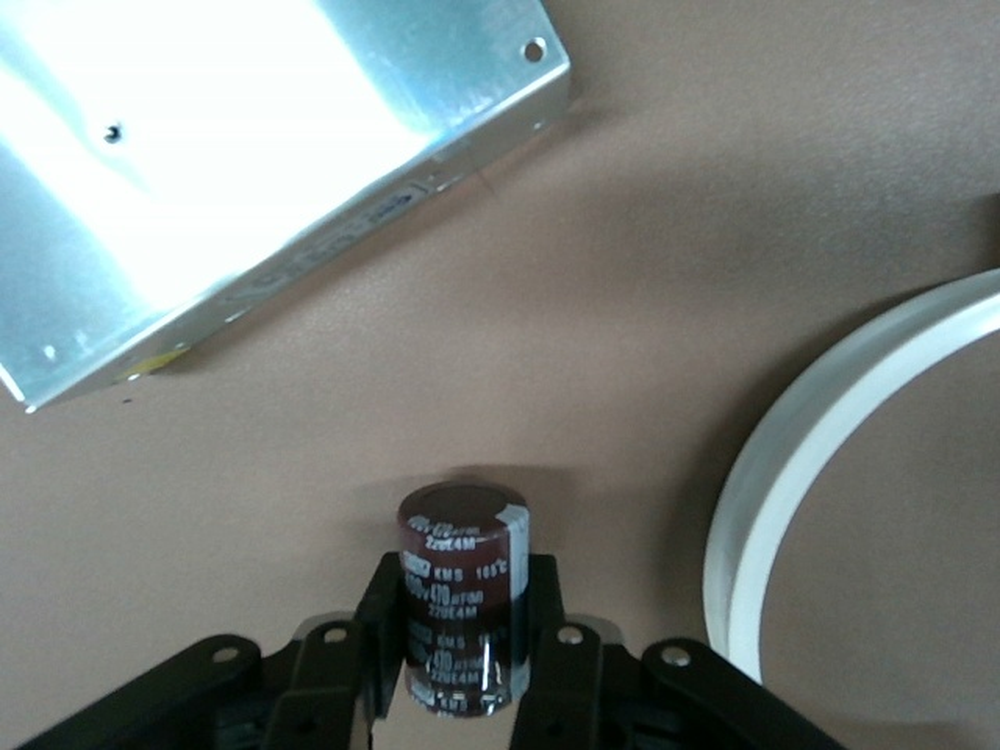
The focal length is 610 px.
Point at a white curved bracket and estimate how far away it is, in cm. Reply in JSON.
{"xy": [908, 339], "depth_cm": 12.4}
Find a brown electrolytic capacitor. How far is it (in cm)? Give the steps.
Pixel: (463, 530)
Opposite edges: (464, 482), (464, 716)
Apparent size = 716 − 482 = 234 px
Physical size ≈ 5.2 cm
Depth = focal length × physical size / apparent size = 610 × 5.2 / 234 = 13.6 cm
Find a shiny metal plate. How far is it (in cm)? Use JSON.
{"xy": [199, 149], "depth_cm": 11.1}
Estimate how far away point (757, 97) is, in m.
0.137
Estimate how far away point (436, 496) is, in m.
0.143
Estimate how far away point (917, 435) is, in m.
0.152
